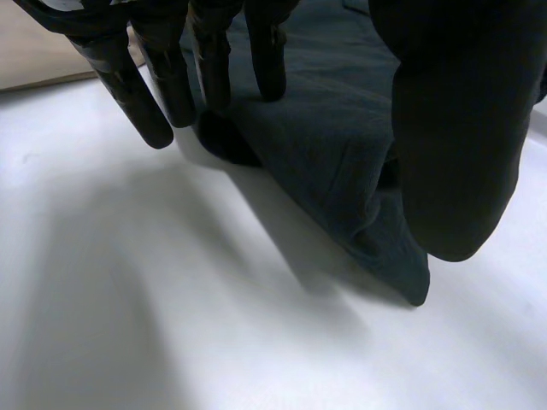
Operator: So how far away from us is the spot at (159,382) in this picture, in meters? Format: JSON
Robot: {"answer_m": 0.117}
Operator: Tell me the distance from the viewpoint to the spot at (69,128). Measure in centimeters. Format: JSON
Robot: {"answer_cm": 20.6}
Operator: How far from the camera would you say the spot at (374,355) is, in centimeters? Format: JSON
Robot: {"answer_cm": 13.2}
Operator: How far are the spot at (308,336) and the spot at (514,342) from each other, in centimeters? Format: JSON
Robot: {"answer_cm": 9.1}
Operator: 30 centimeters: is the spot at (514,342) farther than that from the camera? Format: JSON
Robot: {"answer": false}
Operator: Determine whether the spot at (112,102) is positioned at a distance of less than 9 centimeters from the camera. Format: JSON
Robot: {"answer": false}
